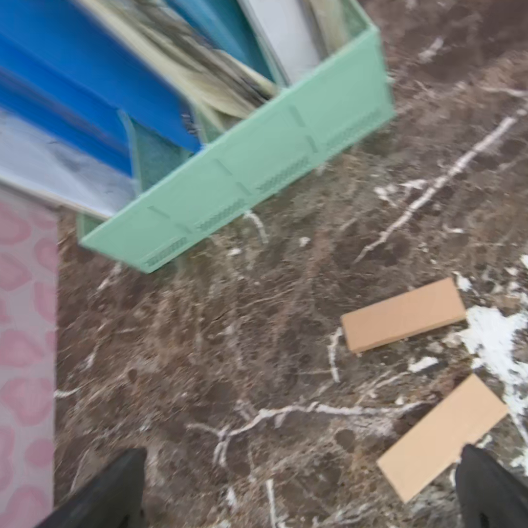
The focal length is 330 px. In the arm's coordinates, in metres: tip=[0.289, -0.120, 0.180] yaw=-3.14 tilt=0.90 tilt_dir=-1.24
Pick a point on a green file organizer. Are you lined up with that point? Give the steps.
Green file organizer: at (201, 188)
Where the gripper would land if lowered straight down: (388, 434)
Offset right in the picture ~ -0.149 m
Offset up in the picture ~ 0.204 m
Picture right, in the arm's axes = (cos(yaw), sin(yaw)) = (cos(-3.14), sin(-3.14)) = (-1.000, -0.002)
Picture up, in the arm's axes = (-sin(yaw), cos(yaw)) = (0.002, -1.000)
Move = offset right * picture right + offset up * picture up = -0.149 * (-1.000, -0.002) + 0.204 * (0.002, -1.000) = (0.149, -0.204) m
Goal = tip + move = (0.289, -0.120) + (0.149, -0.204) = (0.438, -0.324) m
Length of the move = sqrt(0.149**2 + (-0.204)**2) = 0.253 m
Lined up (within 0.02 m)? 0.253 >= 0.02, so no
